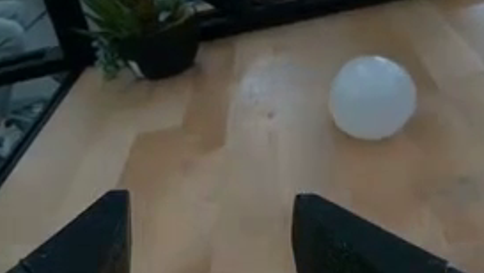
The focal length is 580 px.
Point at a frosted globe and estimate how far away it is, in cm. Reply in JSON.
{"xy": [373, 101], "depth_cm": 39.7}
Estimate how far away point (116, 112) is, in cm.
59.8
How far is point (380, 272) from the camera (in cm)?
7.4
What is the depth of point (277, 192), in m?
0.390
